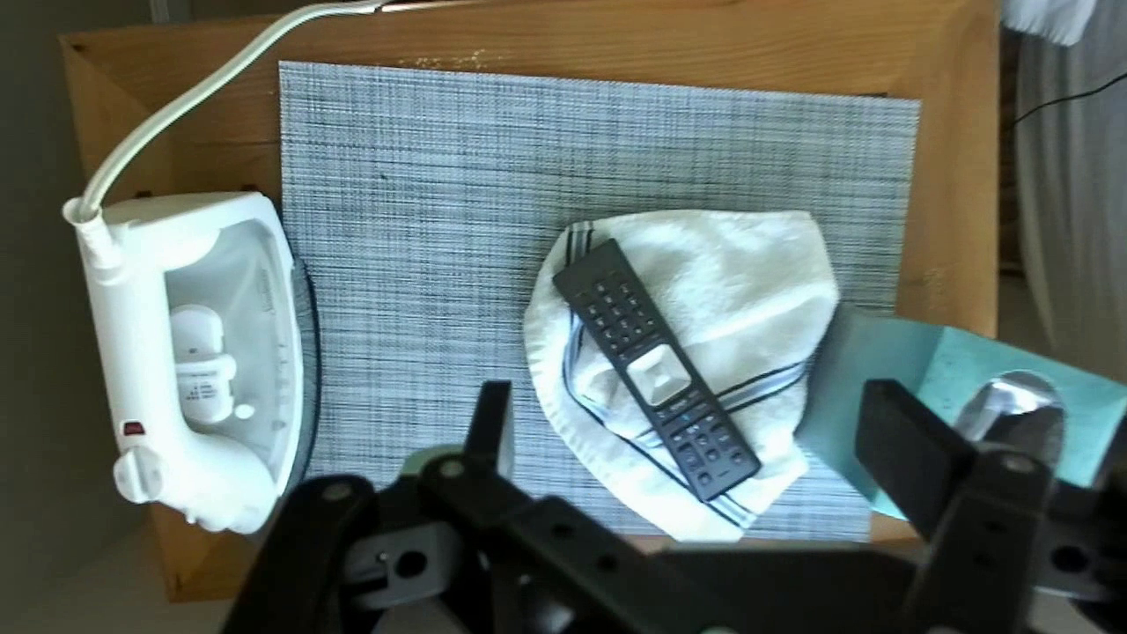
Side to side, the width of the black remote is about 45 mm.
Based on the photo, the length of the black remote is estimated at 185 mm.
